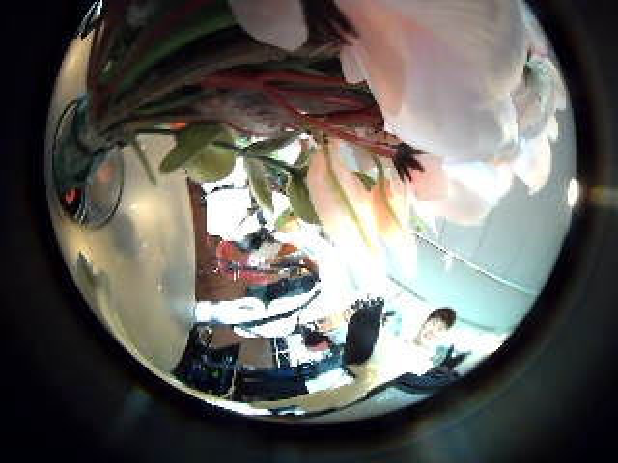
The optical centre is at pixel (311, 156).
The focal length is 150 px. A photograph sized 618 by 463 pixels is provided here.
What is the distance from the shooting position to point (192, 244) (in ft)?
1.428
